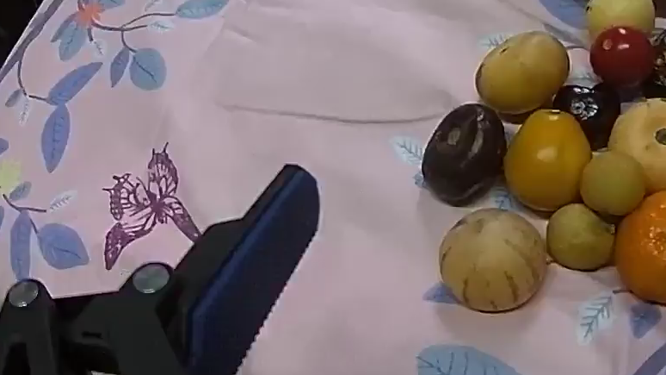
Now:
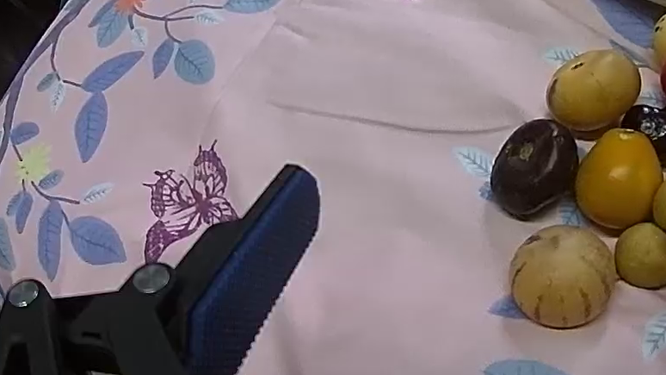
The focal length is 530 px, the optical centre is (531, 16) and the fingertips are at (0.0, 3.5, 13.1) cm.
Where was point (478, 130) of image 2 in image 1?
[413, 118]
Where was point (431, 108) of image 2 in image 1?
[369, 100]
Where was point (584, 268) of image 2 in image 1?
[508, 251]
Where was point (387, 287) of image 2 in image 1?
[329, 278]
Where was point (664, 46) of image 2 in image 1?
[595, 26]
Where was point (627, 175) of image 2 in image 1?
[554, 156]
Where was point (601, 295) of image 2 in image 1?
[528, 278]
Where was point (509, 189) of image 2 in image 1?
[439, 175]
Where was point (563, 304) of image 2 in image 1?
[489, 288]
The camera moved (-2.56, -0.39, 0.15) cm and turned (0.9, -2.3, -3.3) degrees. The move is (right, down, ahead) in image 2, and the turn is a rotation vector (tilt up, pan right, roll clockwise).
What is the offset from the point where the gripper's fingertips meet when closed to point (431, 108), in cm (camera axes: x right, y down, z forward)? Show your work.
Same point in image 1: (369, 100)
Lens distortion: too large to triangulate
Estimated depth ≈ 26.8 cm
Right of the camera ≈ -5.2 cm
Down from the camera ≈ 4.8 cm
Offset = (right, down, depth) - fingertips = (-5.2, 4.8, 26.8) - (0.0, 3.5, 13.1) = (-5.2, 1.3, 13.7) cm
Between the fingers? no
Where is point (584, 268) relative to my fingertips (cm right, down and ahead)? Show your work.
Same point in image 1: (508, 251)
Lens distortion: too large to triangulate
Estimated depth ≈ 17.9 cm
Right of the camera ≈ 1.9 cm
Down from the camera ≈ 9.3 cm
Offset = (right, down, depth) - fingertips = (1.9, 9.3, 17.9) - (0.0, 3.5, 13.1) = (1.9, 5.8, 4.8) cm
Between the fingers? no
